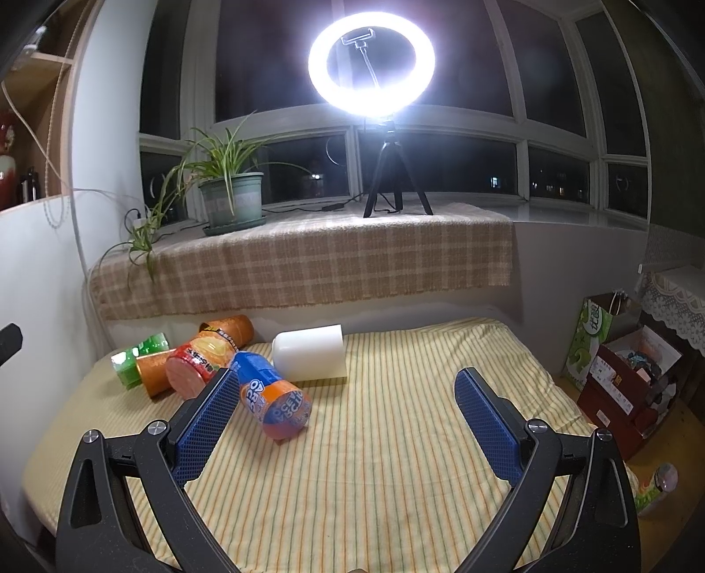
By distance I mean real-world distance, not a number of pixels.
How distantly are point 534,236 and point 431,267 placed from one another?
244mm

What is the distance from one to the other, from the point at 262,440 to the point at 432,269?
0.378 meters

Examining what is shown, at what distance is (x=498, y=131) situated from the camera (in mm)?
1015

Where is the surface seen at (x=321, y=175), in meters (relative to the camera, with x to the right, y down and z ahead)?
(-0.116, -0.524, 1.124)

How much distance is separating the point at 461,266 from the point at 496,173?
1.039m

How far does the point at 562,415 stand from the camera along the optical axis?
0.761ft

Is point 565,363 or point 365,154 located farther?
point 365,154

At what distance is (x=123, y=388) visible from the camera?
0.337 meters

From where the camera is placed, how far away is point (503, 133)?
1.016 metres

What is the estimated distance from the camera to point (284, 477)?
0.225m

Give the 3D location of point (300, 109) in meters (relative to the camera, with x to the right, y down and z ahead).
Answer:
(-0.201, -0.785, 0.960)

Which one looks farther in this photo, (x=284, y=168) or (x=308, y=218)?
(x=284, y=168)

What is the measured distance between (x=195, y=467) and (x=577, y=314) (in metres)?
0.820

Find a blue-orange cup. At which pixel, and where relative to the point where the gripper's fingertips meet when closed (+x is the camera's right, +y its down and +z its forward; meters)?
(273, 401), offset (-0.076, 0.074, 0.124)

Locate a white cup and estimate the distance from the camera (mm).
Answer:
(311,359), 341 mm

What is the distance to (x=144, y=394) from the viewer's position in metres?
0.331

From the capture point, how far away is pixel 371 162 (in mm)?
1091

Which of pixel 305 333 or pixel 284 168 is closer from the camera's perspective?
pixel 305 333

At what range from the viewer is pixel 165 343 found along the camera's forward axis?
15.24 inches
